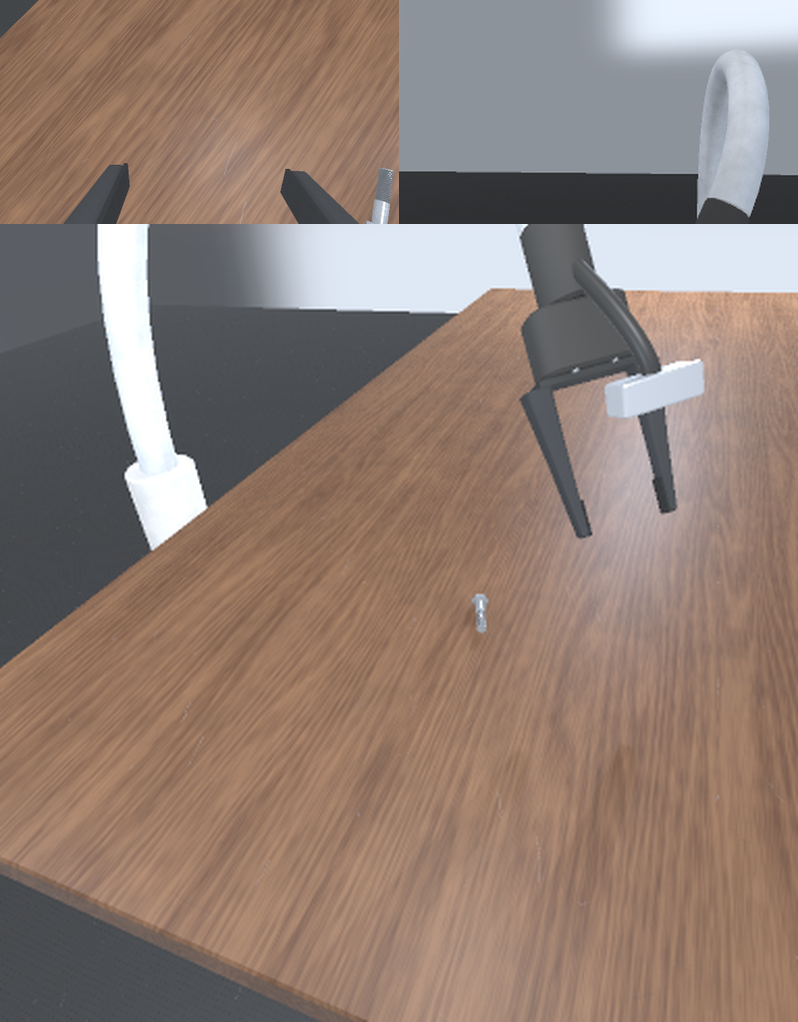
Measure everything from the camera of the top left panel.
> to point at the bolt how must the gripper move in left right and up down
4.9 inches right, 2.0 inches down
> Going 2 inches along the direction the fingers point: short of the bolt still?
no
